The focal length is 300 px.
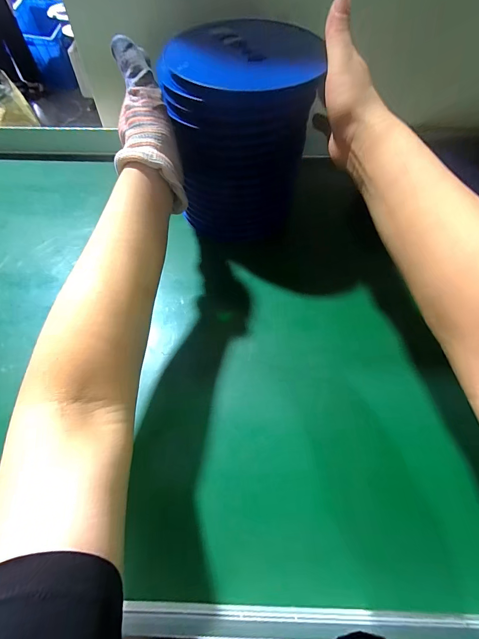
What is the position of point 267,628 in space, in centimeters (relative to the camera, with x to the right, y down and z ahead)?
(2.1, 23.6, 22.9)

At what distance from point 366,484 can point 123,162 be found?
37.4cm

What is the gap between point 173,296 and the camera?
0.38 metres

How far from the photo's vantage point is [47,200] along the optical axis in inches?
18.66

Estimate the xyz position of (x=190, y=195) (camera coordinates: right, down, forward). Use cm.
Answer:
(-6.3, -16.1, 38.9)

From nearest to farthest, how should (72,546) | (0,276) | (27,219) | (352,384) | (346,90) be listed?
(72,546) → (346,90) → (352,384) → (0,276) → (27,219)

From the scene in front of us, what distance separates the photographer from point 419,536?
0.27m

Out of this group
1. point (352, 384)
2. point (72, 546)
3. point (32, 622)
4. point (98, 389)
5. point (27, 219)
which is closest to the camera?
point (32, 622)

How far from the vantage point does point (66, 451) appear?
0.18 metres

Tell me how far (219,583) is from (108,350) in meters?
0.21

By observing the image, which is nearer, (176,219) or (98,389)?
(98,389)

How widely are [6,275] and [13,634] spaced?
40.6cm

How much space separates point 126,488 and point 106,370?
3.16 inches

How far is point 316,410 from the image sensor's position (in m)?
0.31

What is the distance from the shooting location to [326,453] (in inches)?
11.66

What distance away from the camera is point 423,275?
223mm

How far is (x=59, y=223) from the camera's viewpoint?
1.476 ft

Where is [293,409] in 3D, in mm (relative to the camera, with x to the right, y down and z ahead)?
(56, 95, 314)

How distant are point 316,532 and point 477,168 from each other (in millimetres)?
756

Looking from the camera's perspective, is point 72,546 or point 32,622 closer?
point 32,622

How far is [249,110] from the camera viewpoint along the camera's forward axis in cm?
33.4

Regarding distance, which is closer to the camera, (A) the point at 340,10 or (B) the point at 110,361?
(B) the point at 110,361

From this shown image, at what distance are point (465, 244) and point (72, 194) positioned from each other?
0.53 metres
